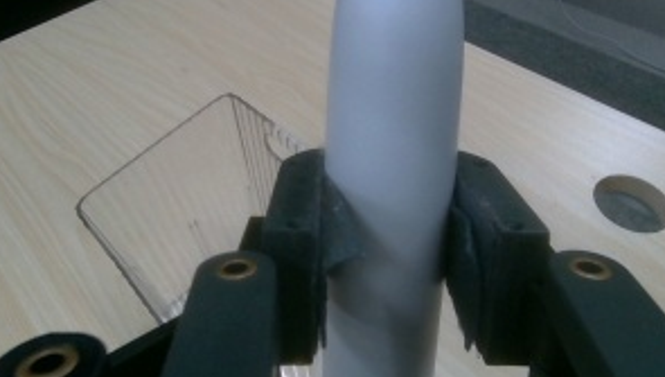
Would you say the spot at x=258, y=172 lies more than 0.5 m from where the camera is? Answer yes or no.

No.

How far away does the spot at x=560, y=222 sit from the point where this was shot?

0.33 m.

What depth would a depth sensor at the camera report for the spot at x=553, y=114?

0.39 m.

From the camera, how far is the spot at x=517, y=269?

0.07 m.

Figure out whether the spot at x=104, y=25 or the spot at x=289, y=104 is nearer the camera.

The spot at x=289, y=104.

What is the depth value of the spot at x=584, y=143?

0.37 m.

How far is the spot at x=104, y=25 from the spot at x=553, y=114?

0.45 m.

